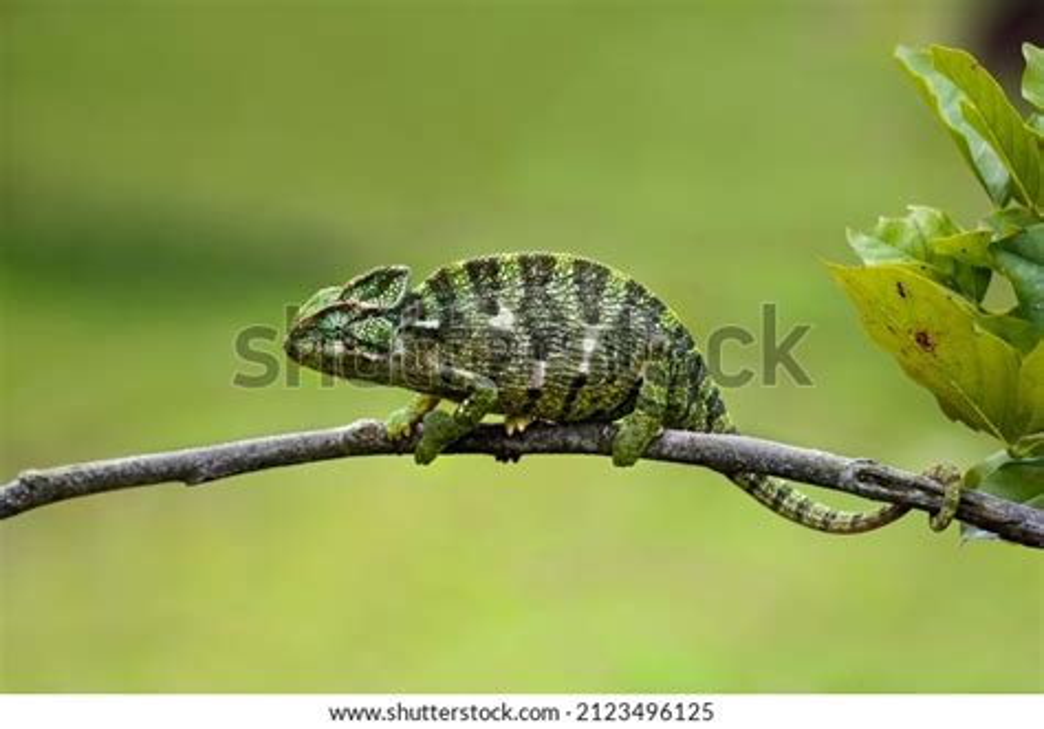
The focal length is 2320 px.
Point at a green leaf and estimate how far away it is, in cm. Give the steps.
Location: (939, 344)
Edge pixels: (831, 267), (1023, 426)
Size in the image = √((1023 − 831)² + (426 − 267)²) = 249 px
Real size ≈ 8.1 cm
Distance from the camera = focal length × real size / size in the image = 2320 × 8.1 / 249 = 75.5 cm
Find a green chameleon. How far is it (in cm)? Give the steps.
Location: (534, 360)
Edge pixels: (313, 298), (908, 509)
Size in the image = √((908 − 313)² + (509 − 298)²) = 631 px
Real size ≈ 25.1 cm
Distance from the camera = focal length × real size / size in the image = 2320 × 25.1 / 631 = 92.3 cm
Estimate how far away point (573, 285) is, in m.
0.929
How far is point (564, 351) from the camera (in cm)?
92.3
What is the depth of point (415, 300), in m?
0.932
